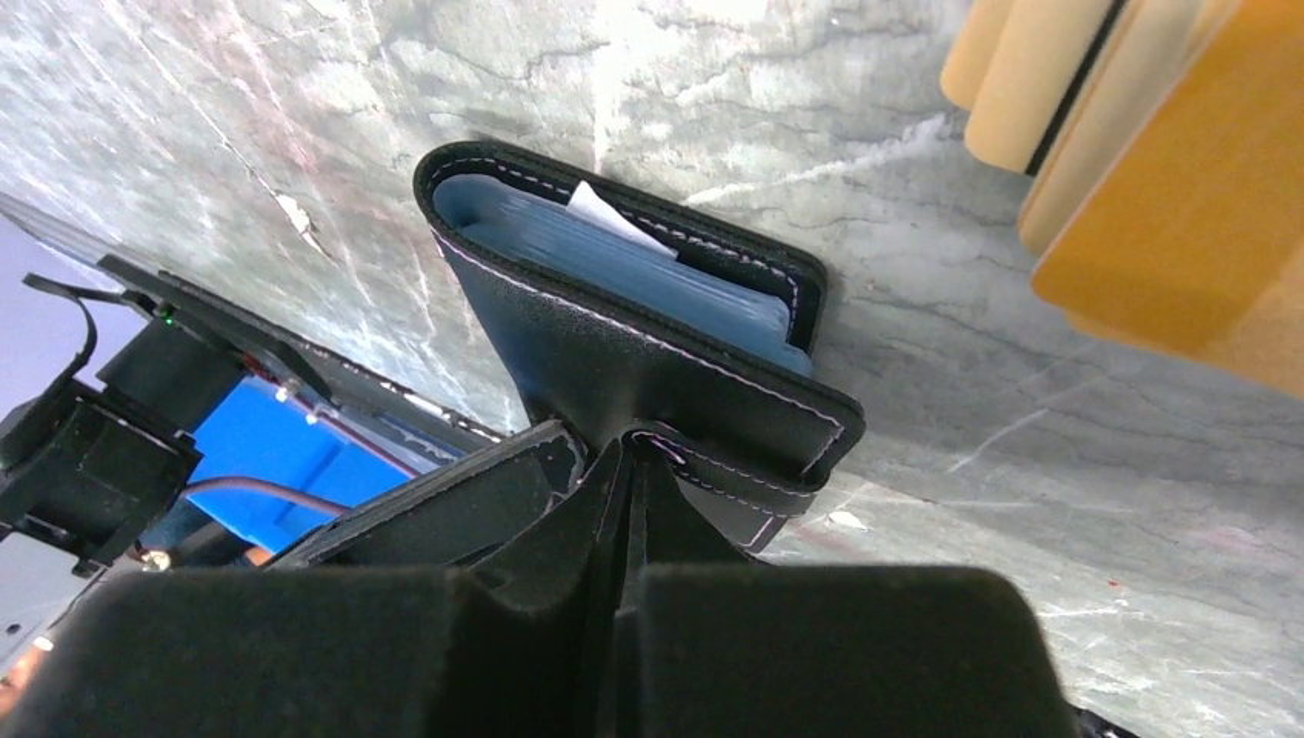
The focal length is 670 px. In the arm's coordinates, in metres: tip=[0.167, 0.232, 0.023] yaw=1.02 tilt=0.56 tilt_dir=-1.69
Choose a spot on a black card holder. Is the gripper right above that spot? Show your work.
Black card holder: pixel (754, 429)
Where the gripper would land: (677, 386)
Offset right in the image ≈ 0.023 m
Offset up in the image ≈ 0.034 m (as if seen from straight overhead; perspective puts the point's pixel below the landing spot)
Image right, in the arm's axes = (cos(yaw), sin(yaw)) = (cos(1.02), sin(1.02)) = (0.523, 0.852)
Image up, in the arm's axes = (-sin(yaw), cos(yaw)) = (-0.852, 0.523)
Move = offset right · image right + offset up · image up = 0.023 · (0.523, 0.852) + 0.034 · (-0.852, 0.523) = (-0.017, 0.037) m
Target = tip + move = (0.167, 0.232) + (-0.017, 0.037) = (0.150, 0.269) m
Length of the move = √((-0.017)² + 0.037²) = 0.041 m
Lined up (within 0.02 m)? 0.041 ≥ 0.02, so no
